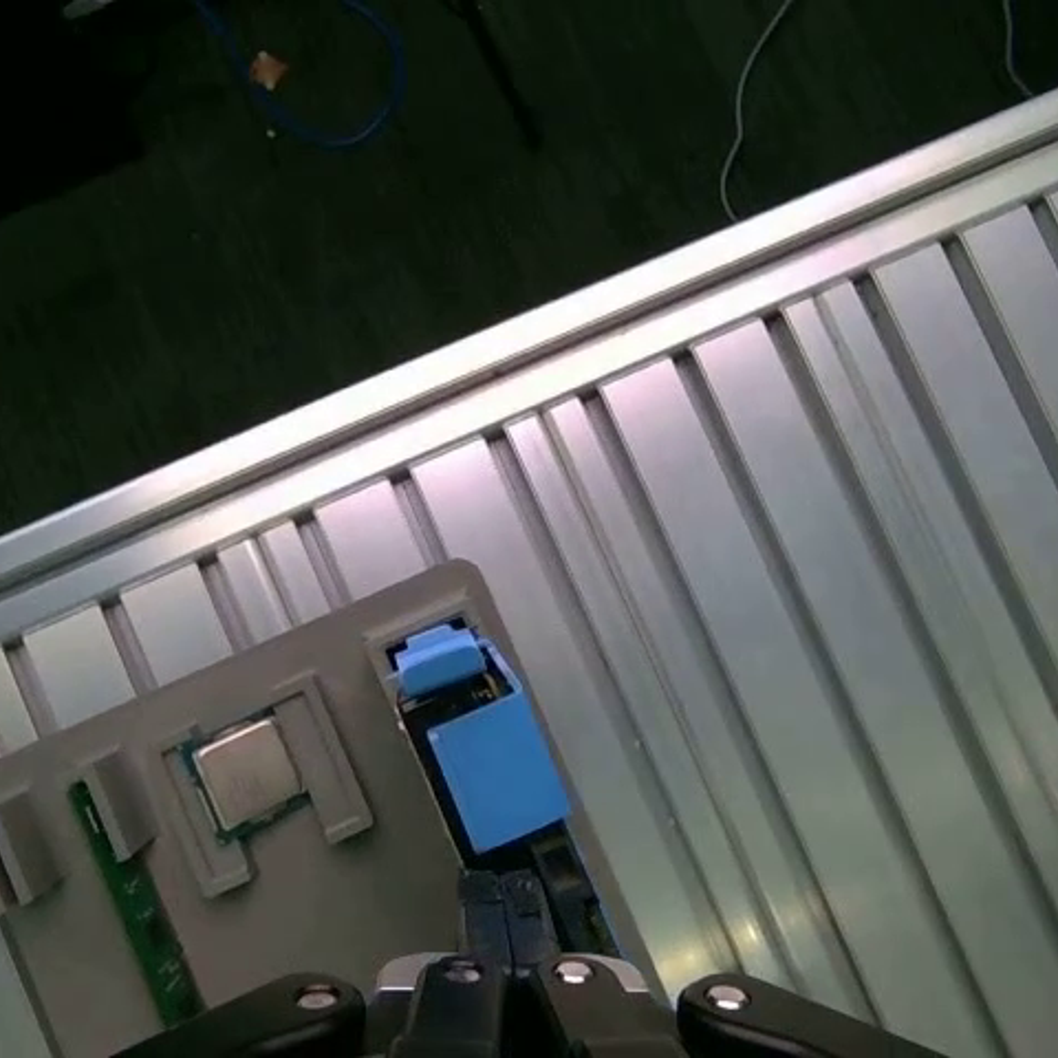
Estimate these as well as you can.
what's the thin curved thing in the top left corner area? a blue cable
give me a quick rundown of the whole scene A black gripper is over a grey holder carrying a square metal-topped chip, a green circuit board and a blue and black part. The holder sits on a slotted metal work surface. Beyond the metal edge it's dark, with a few loose cables visible.
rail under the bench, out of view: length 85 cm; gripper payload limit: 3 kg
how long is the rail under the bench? The rail under the bench is 85 cm long.
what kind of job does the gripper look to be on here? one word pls Assembly
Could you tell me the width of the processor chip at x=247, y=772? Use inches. Around 1.2 in.
